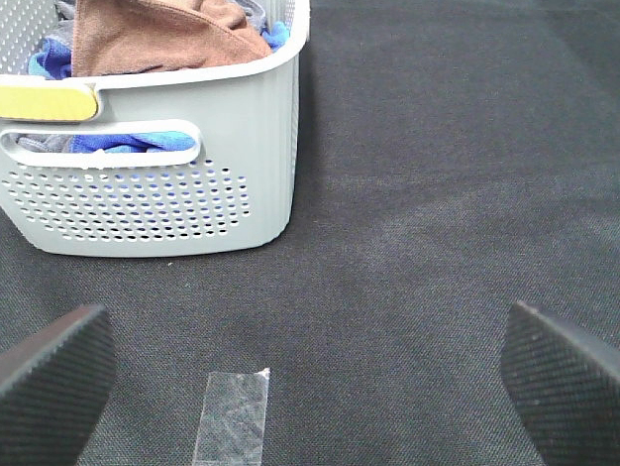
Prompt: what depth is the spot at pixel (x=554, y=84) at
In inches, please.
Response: 22.6 inches from the camera.

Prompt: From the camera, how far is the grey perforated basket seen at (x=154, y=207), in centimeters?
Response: The grey perforated basket seen at (x=154, y=207) sits about 35.5 centimeters away.

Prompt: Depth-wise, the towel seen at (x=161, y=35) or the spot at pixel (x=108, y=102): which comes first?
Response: the spot at pixel (x=108, y=102)

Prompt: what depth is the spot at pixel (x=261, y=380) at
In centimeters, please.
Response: It's 35.5 centimeters away.

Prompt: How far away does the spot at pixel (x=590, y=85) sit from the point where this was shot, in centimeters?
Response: I'd say 57.3 centimeters.

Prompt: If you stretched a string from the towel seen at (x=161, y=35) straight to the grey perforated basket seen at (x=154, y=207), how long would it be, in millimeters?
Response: Roughly 202 millimeters in a straight line.

